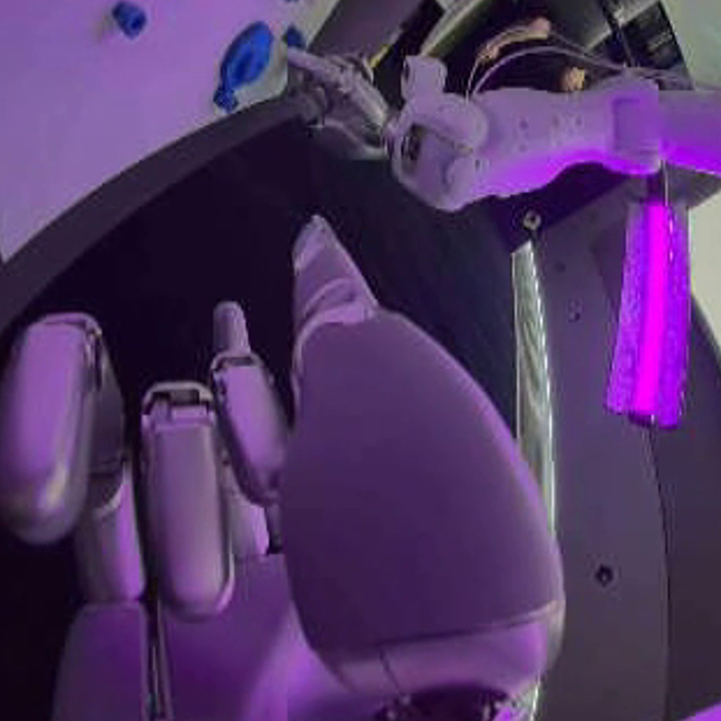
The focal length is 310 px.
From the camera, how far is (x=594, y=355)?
156.1 centimetres

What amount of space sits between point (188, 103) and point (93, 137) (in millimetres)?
105

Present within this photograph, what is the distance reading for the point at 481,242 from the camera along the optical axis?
7.073 feet

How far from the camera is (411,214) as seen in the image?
59.01 inches

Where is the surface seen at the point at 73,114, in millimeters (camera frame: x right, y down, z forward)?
(-163, -120, 110)

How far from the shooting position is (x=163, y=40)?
5.33 inches

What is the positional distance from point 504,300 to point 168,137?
2266 mm

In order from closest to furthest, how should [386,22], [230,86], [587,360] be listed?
[230,86] < [386,22] < [587,360]

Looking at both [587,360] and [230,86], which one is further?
[587,360]

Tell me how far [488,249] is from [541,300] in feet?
1.647

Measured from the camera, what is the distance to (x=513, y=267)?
2.594m

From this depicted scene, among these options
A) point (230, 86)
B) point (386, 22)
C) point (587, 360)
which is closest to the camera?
point (230, 86)

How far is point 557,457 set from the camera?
1420 millimetres

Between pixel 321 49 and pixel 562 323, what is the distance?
80.65 inches

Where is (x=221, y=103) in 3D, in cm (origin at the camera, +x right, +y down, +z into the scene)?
(-13.1, -20.8, 25.1)

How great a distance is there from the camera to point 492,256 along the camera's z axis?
2264 millimetres

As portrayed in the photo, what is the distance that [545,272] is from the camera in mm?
2255

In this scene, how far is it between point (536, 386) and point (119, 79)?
6.728ft

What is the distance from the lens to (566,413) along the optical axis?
4.972 feet

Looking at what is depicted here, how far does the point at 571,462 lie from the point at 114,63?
5.930 feet

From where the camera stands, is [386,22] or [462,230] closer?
[386,22]

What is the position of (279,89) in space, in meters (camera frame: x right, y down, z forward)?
(-0.104, -0.306, 0.366)

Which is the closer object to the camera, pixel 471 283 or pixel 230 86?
pixel 230 86
